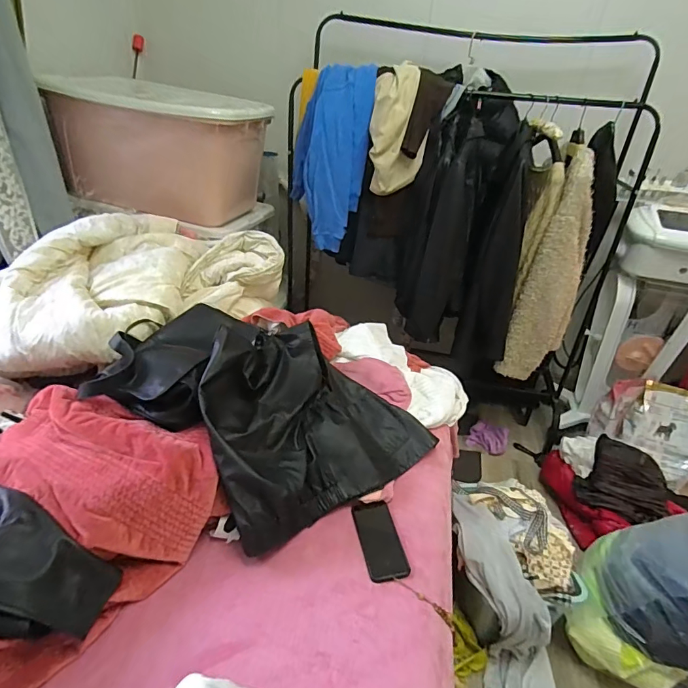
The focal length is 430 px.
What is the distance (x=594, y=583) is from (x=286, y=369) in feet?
3.168

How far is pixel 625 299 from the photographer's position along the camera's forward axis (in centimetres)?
156.3

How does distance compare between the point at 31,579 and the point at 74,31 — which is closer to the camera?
the point at 31,579

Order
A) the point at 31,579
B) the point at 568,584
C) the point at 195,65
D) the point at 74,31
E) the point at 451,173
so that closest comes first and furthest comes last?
the point at 31,579 → the point at 568,584 → the point at 451,173 → the point at 74,31 → the point at 195,65

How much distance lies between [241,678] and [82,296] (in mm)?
831

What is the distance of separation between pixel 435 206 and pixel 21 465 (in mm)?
1171

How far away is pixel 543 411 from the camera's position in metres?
1.884

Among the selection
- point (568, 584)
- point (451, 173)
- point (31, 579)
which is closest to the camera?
point (31, 579)

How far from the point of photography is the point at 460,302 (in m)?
1.410

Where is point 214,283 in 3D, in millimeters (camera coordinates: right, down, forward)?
(-374, -175, 1259)

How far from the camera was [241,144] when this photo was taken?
130.4 cm

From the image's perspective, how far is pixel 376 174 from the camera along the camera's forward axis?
4.417ft

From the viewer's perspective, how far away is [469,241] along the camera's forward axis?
132.3cm

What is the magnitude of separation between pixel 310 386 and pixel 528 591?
693 mm

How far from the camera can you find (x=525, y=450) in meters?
1.772

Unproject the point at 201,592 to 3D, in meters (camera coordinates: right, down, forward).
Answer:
(-0.242, 0.421, 0.736)

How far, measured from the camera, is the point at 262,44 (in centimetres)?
170.8

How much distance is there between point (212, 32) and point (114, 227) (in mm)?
1025

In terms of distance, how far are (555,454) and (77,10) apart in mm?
2270

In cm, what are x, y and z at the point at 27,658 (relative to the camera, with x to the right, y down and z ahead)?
(-45.0, 44.6, 61.6)

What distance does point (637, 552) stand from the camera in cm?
107.8

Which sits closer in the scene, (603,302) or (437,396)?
(437,396)

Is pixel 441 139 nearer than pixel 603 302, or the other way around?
pixel 441 139
